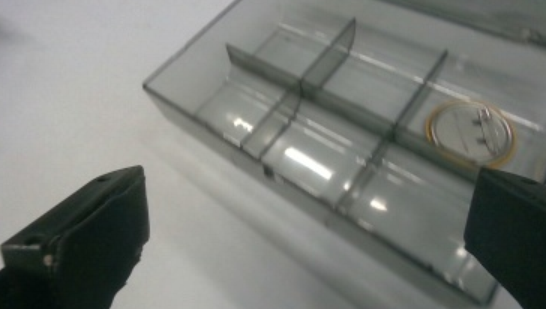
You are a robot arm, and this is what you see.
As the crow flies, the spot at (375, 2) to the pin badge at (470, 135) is nine centimetres.
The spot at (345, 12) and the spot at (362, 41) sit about two centimetres from each other.
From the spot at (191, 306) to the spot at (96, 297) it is eleven centimetres.
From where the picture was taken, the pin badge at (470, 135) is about eighteen centimetres away.
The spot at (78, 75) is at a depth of twenty-six centimetres.
